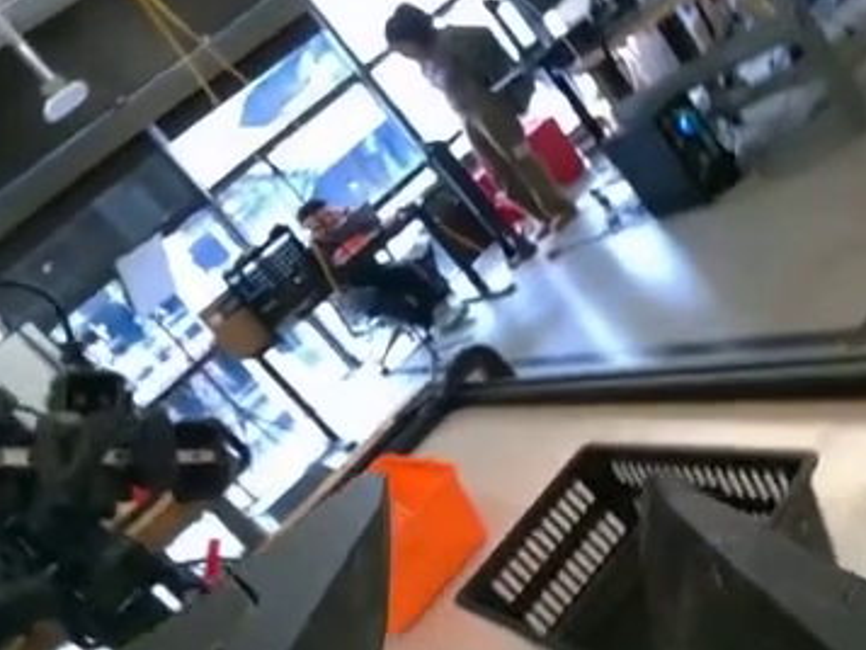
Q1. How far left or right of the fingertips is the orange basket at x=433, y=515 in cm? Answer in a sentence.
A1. Lining my fingers up with the orange basket at x=433, y=515 takes a sideways move of 2.8 cm left.

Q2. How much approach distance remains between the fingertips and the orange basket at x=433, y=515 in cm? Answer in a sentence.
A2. Counting only the direction the gripper points, the orange basket at x=433, y=515 is ahead of the jaw tips by 37.1 cm.

